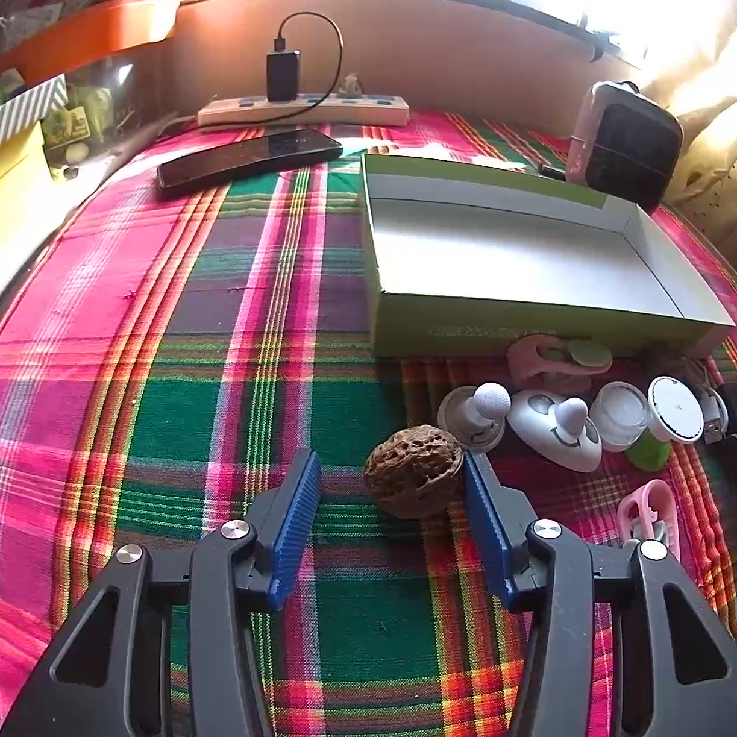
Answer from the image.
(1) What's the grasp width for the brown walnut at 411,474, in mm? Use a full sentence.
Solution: A grasp on the brown walnut at 411,474 requires a jaw opening of about 30 mm.
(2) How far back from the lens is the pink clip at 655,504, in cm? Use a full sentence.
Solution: The pink clip at 655,504 lies at roughly 11.4 cm from the camera.
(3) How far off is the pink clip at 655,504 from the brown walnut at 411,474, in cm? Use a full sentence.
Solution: The estimated distance from the pink clip at 655,504 to the brown walnut at 411,474 is 10.4 cm.
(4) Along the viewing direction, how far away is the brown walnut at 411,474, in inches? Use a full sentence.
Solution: Relative to the camera, the brown walnut at 411,474 sits at a depth of 4.2 in.
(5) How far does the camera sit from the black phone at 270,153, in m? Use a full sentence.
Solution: Along the camera's viewing axis, the black phone at 270,153 is 0.263 m out.
